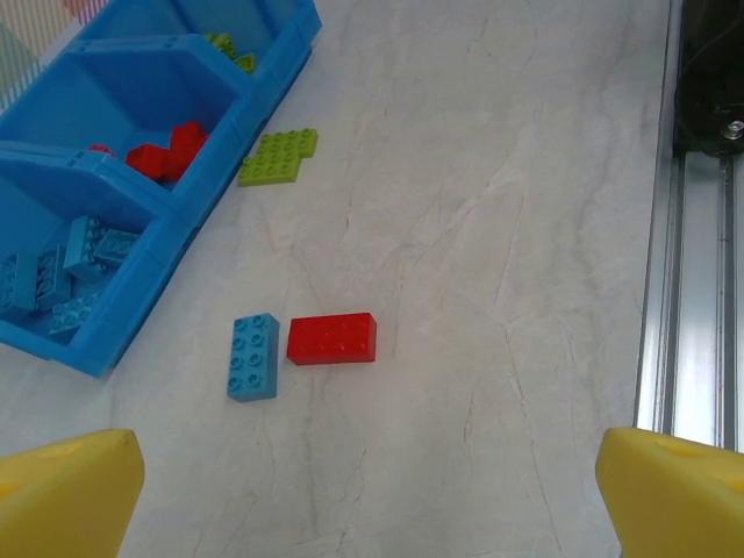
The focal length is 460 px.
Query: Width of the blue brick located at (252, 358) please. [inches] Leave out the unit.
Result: 1.4
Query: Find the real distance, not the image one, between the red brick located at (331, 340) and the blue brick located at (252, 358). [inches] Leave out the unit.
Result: 2.5
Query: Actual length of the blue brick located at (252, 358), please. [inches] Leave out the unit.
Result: 2.6
